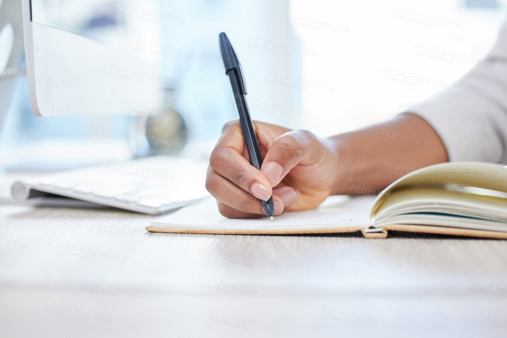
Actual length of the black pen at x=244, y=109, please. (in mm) 163 mm
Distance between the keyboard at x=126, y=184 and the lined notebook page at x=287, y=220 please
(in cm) 18.5 cm
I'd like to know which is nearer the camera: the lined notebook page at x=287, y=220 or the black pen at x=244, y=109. The lined notebook page
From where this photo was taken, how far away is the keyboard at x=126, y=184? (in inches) 16.1 in
